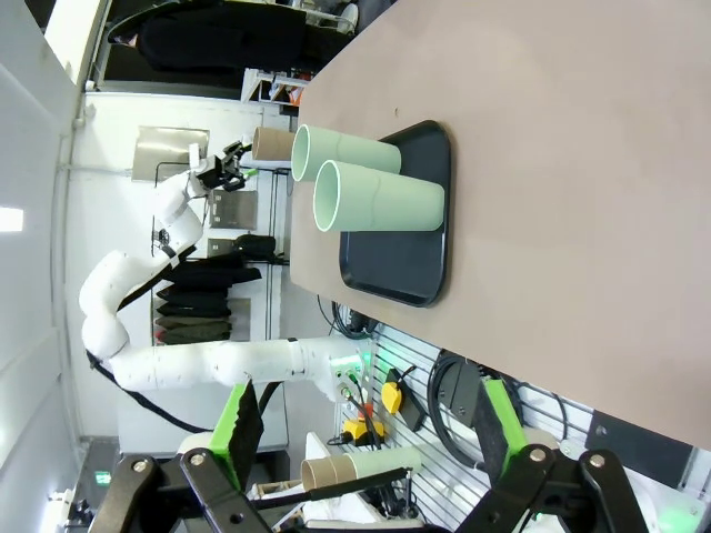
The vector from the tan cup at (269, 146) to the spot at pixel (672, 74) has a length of 0.85 m.
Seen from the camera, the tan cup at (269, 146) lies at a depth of 0.92 m.
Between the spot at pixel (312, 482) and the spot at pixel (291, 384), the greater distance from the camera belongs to the spot at pixel (291, 384).
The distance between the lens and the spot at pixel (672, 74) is 0.23 m.
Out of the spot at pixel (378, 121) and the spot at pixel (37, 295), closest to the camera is the spot at pixel (378, 121).
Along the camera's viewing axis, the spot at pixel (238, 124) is 4.02 m out.
